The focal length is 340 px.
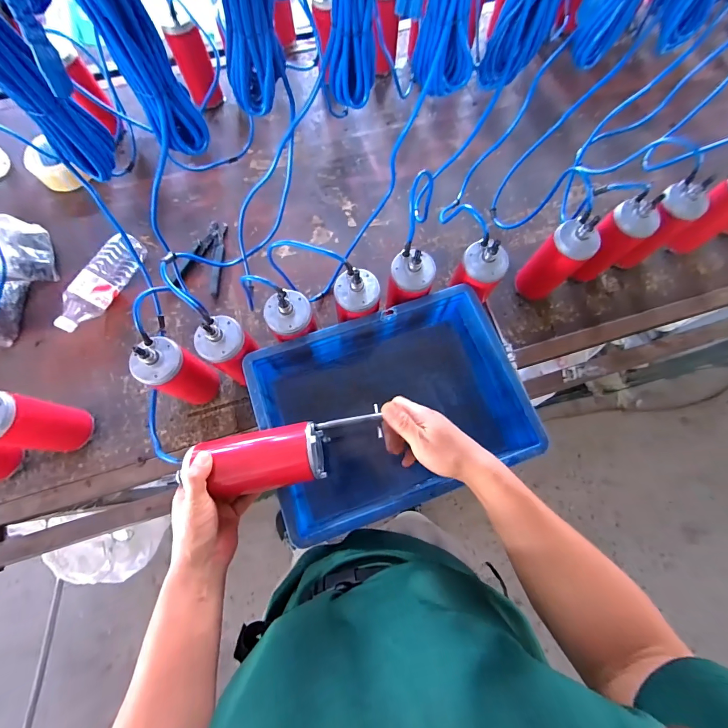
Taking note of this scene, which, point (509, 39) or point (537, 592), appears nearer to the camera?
point (537, 592)

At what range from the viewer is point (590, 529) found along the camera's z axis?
4.482ft

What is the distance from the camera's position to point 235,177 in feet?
2.674

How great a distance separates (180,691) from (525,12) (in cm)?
84.4

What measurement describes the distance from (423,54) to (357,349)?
0.421 meters

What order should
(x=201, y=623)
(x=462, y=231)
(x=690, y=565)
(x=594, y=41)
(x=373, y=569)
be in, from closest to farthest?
1. (x=201, y=623)
2. (x=373, y=569)
3. (x=594, y=41)
4. (x=462, y=231)
5. (x=690, y=565)

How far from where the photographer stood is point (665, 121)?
33.55 inches

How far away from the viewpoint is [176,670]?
330 millimetres

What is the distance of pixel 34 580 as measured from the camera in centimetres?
127.4

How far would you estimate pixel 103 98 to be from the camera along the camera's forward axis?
0.748 meters

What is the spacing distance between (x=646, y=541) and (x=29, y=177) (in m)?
2.159

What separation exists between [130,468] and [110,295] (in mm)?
347

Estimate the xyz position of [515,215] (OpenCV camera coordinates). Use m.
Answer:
(0.354, -0.347, 0.803)

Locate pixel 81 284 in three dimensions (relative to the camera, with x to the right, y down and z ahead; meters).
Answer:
(-0.552, -0.156, 0.672)

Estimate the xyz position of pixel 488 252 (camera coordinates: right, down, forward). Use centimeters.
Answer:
(20.2, -18.1, 55.7)

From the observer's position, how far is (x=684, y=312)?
790 mm

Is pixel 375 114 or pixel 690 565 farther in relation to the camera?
pixel 690 565

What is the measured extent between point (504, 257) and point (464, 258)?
6.2cm

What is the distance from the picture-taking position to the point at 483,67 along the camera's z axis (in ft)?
1.644

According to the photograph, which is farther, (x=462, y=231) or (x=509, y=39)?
(x=462, y=231)

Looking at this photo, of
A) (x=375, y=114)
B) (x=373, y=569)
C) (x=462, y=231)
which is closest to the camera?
(x=373, y=569)

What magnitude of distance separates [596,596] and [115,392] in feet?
2.619

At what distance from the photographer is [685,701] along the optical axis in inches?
9.74
